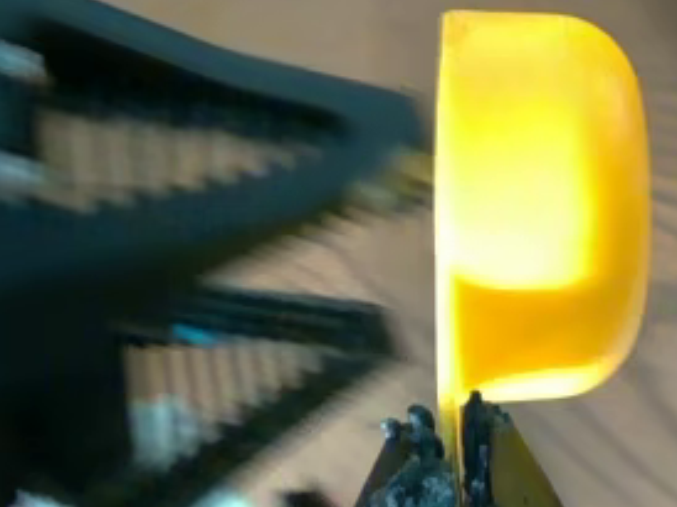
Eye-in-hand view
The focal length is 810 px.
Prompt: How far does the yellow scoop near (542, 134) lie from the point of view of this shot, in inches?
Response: It's about 4.1 inches away.

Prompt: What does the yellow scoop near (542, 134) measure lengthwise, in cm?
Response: 5.2 centimetres or so.

